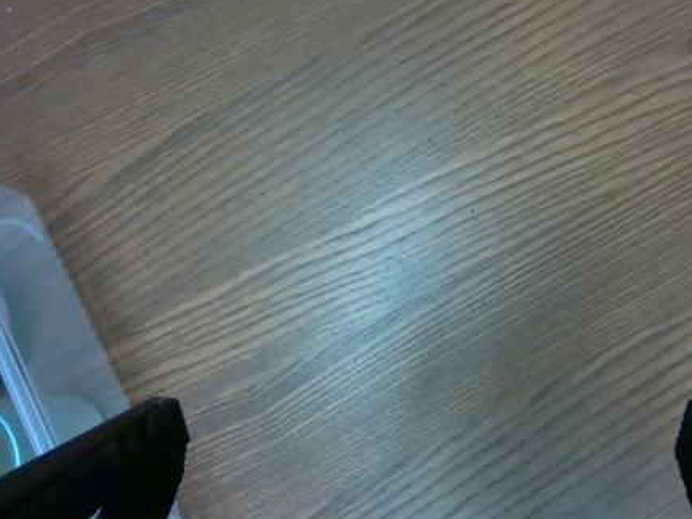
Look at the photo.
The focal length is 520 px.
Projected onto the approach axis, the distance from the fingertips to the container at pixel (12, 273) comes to 0.199m.
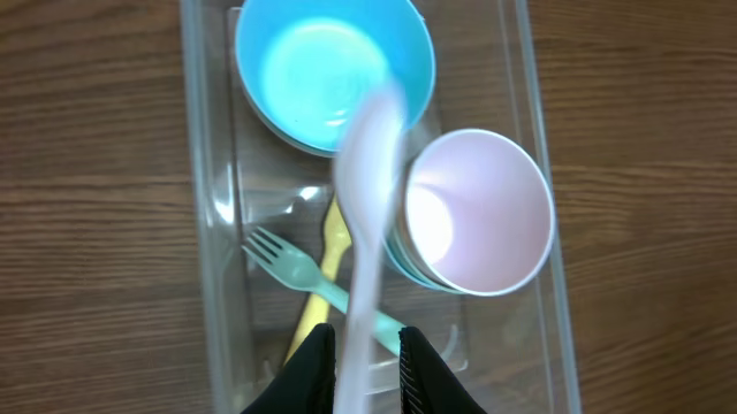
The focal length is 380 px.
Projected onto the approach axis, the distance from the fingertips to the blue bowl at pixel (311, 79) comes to 0.200m.
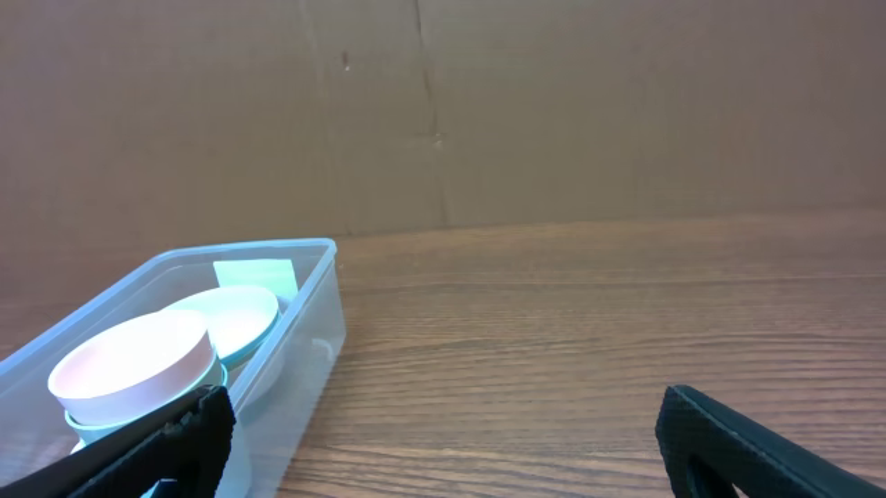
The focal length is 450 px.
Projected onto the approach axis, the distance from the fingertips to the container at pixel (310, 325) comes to 0.217m.
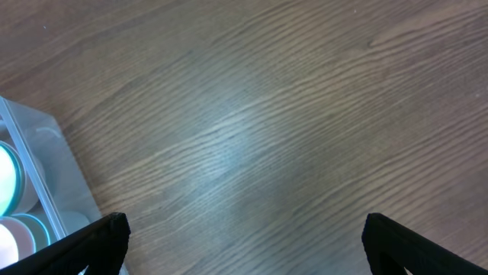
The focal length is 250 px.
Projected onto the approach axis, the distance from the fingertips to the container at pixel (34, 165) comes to 0.160m.
